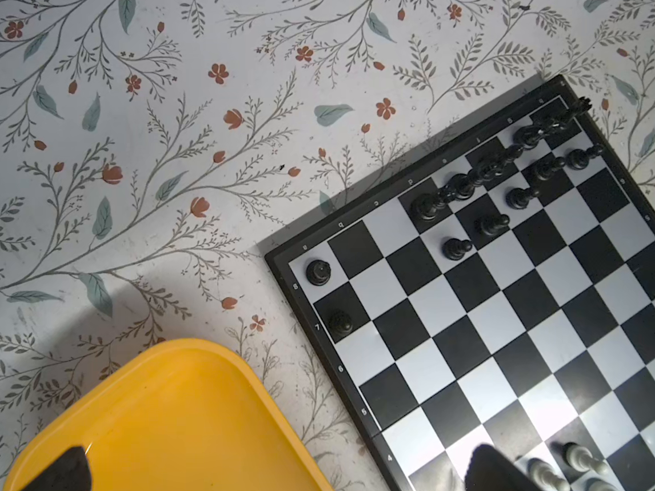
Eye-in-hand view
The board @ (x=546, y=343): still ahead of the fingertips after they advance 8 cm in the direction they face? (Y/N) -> Y.
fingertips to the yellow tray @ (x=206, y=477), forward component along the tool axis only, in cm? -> 11.6
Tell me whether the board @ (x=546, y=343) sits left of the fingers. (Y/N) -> N.
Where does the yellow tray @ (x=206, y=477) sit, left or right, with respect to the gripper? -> left
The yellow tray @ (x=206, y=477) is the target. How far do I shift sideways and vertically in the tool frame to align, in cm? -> 4.8 to the left, then 17.3 down
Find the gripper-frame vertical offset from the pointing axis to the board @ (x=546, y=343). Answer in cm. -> 9.8 down
